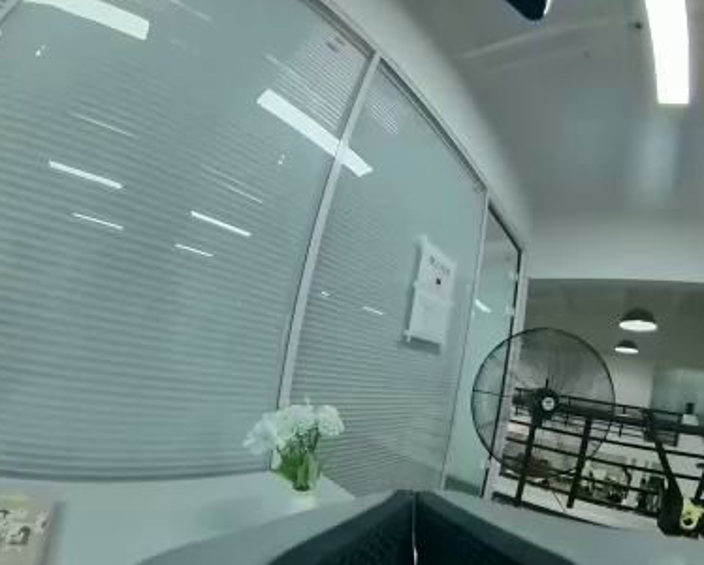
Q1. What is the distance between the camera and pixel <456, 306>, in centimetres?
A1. 147.8

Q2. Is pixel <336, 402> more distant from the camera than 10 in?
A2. Yes

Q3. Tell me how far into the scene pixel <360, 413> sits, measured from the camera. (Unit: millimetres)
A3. 998

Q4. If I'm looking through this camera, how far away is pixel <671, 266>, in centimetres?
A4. 146.4

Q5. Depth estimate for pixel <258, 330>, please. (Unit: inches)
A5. 31.1

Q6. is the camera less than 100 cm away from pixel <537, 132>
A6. No

